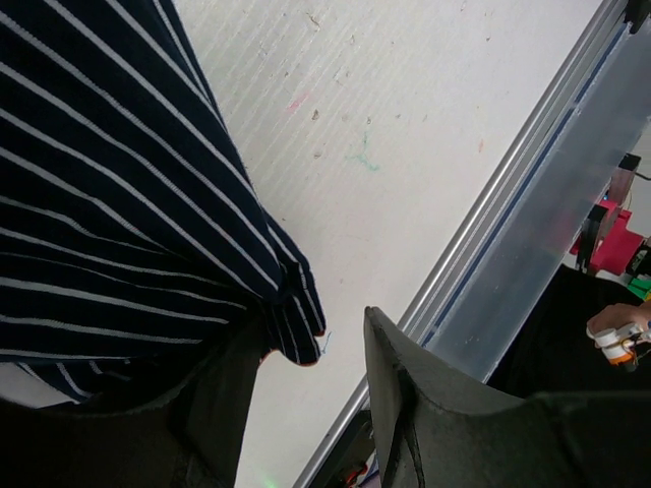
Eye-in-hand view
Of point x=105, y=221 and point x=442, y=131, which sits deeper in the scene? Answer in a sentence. Checking point x=105, y=221 against point x=442, y=131, the farther from the camera turns out to be point x=442, y=131.
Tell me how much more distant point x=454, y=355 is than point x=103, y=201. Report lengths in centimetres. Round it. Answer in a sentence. Point x=454, y=355 sits deeper in the scene than point x=103, y=201, by 38 centimetres.
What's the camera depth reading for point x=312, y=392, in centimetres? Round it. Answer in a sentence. The range from the camera to point x=312, y=392 is 24 centimetres.
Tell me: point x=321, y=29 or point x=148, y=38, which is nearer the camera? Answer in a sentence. Between point x=148, y=38 and point x=321, y=29, the nearer to the camera turns out to be point x=148, y=38.
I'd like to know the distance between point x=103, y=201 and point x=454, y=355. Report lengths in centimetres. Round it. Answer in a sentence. In the real scene, point x=103, y=201 and point x=454, y=355 are separated by 45 centimetres, point to point.
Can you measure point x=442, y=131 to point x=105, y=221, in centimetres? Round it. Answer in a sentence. The straight-line distance between point x=442, y=131 and point x=105, y=221 is 18 centimetres.
